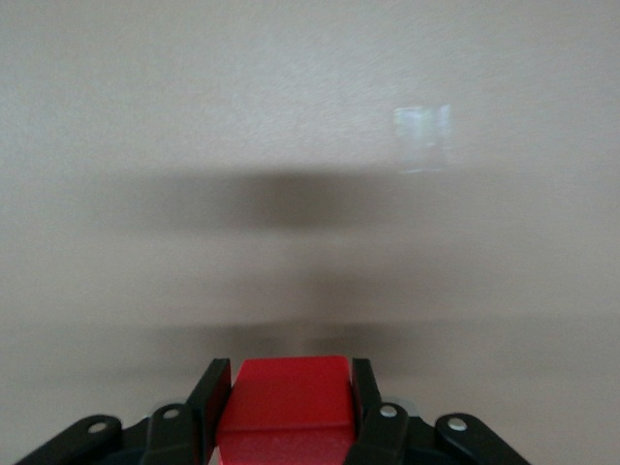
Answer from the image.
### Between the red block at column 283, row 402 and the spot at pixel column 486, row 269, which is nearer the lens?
Should be the red block at column 283, row 402.

